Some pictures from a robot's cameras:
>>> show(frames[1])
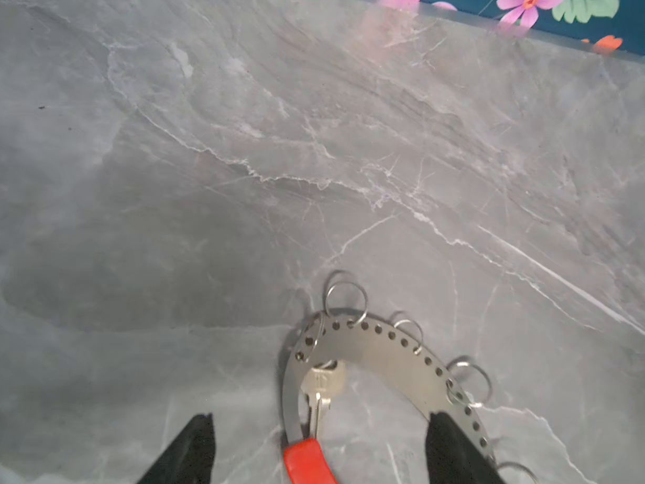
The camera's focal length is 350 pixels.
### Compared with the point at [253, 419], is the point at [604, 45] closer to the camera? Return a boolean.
False

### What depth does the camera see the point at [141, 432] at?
Maybe 151 mm.

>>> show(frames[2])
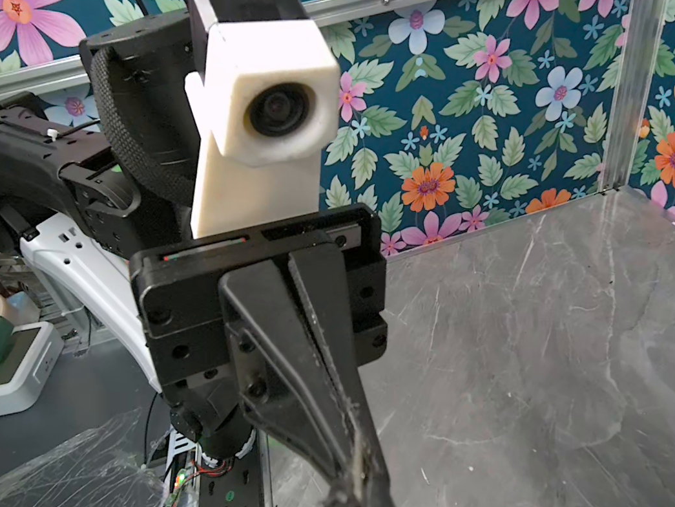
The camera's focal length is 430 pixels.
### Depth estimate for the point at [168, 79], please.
The camera is 193 mm from the point at [168, 79].

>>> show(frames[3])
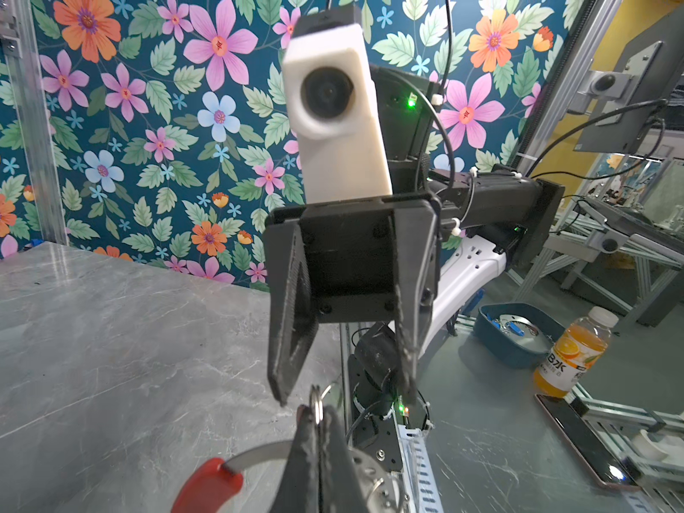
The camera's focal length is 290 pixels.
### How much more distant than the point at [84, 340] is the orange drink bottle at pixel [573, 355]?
by 175 mm

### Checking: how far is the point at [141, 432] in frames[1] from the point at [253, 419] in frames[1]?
Roughly 47 mm in a straight line.

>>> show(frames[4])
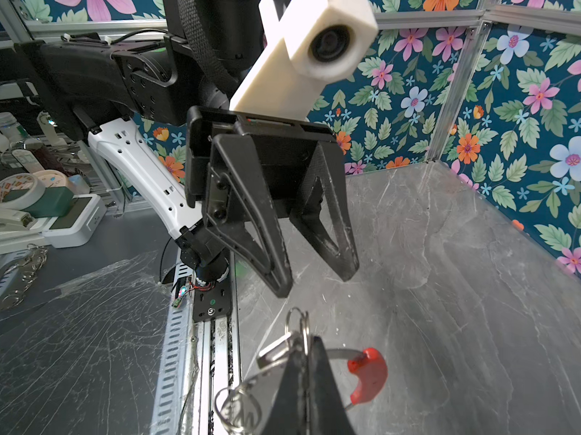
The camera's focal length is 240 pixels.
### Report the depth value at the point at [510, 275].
It's roughly 501 mm from the lens.

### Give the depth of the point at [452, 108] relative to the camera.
The camera is 744 mm from the point at [452, 108].

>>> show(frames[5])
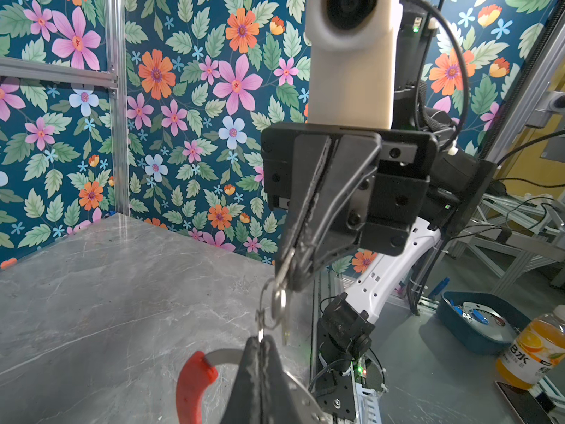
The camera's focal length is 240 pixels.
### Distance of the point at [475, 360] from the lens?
624 mm from the camera.

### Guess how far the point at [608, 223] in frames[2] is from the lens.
Close to 731 mm.

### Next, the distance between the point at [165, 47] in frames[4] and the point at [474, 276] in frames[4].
About 637 mm.

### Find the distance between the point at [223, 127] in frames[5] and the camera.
Close to 694 mm.

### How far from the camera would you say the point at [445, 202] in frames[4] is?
Its depth is about 669 mm.

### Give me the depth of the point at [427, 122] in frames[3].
It's about 227 mm away.

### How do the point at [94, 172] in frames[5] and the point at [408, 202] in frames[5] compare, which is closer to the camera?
The point at [408, 202] in frames[5] is closer to the camera.

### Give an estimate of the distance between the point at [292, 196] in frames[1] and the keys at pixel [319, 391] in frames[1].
Straight line: 99 mm.

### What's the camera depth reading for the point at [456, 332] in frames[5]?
It's 669 mm away.

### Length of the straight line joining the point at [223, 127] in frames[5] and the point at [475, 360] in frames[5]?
About 874 mm, straight-line.

